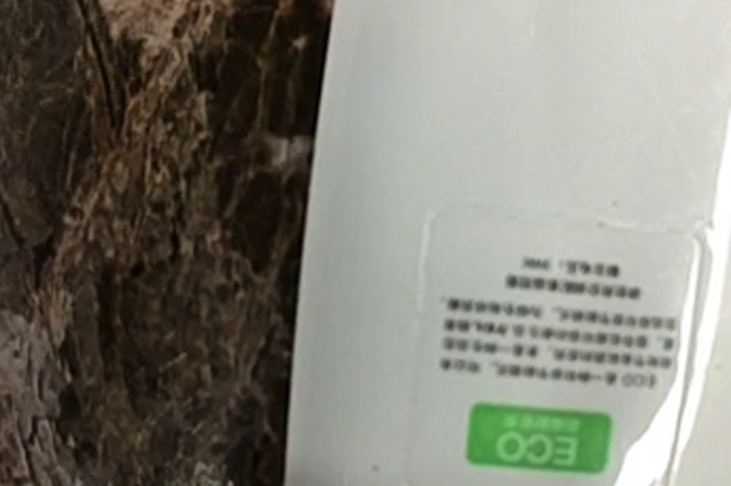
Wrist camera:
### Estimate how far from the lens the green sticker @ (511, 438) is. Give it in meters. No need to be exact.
0.07 m.

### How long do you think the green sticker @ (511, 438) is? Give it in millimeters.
14 mm.

